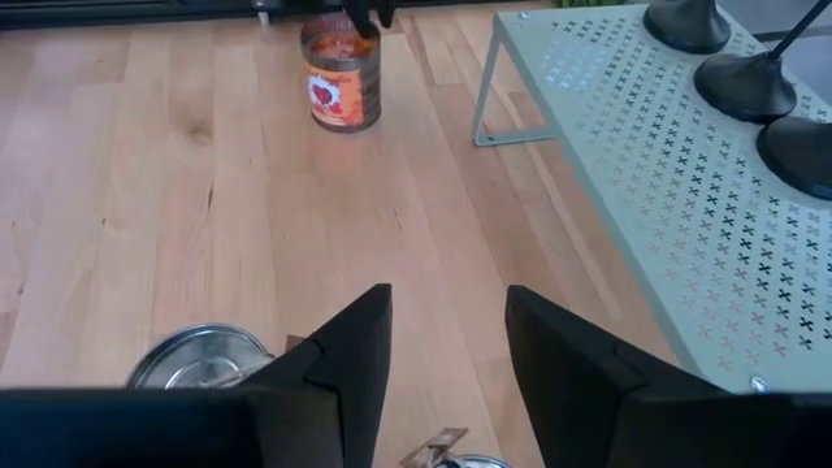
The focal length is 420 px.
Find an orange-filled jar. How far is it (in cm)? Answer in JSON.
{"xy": [342, 56], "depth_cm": 38.3}
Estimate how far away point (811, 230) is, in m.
0.25
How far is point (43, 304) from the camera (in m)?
0.32
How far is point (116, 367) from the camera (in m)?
0.30
